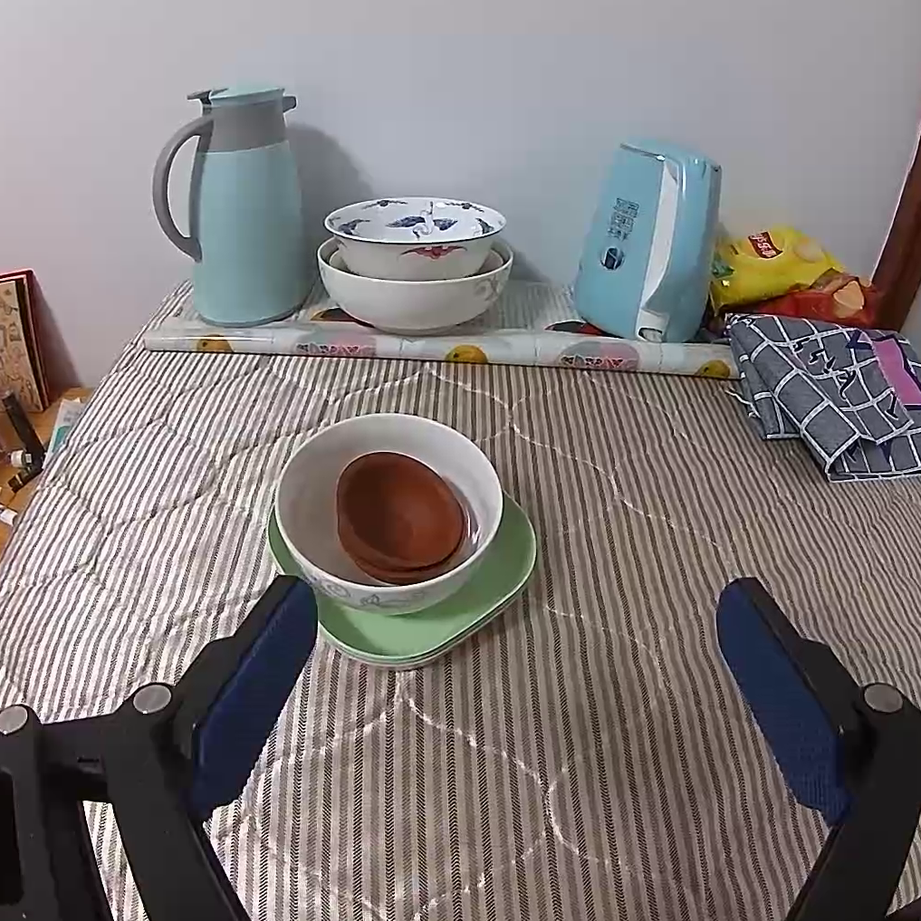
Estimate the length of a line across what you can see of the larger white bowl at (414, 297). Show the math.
Physical size ~ 16.6 cm
Edge pixels: (324, 286), (502, 291)
Size in the image = sqrt((502 - 324)**2 + (291 - 286)**2) = 178 px
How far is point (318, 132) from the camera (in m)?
0.530
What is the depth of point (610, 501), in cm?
40.6
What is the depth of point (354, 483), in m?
0.287
